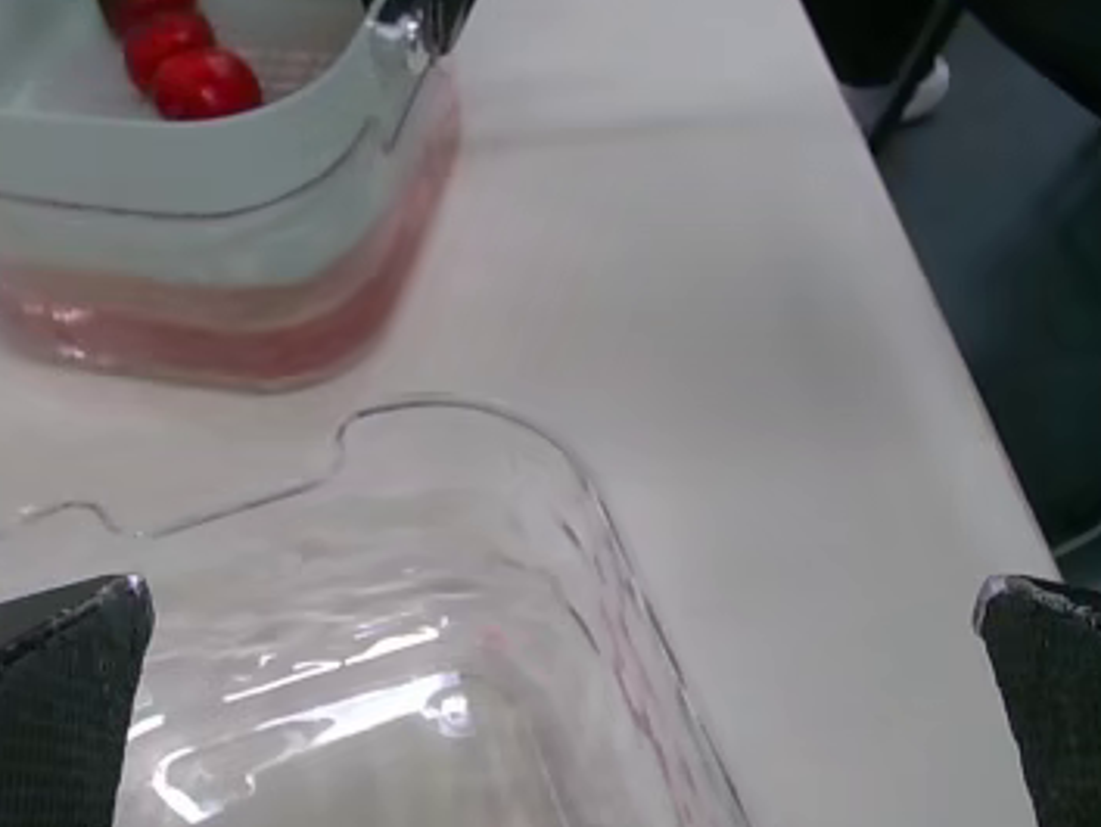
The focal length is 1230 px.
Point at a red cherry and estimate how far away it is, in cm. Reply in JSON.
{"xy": [206, 82], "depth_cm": 36.4}
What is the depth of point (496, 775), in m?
0.29
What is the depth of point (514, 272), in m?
0.39
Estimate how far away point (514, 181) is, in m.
0.41
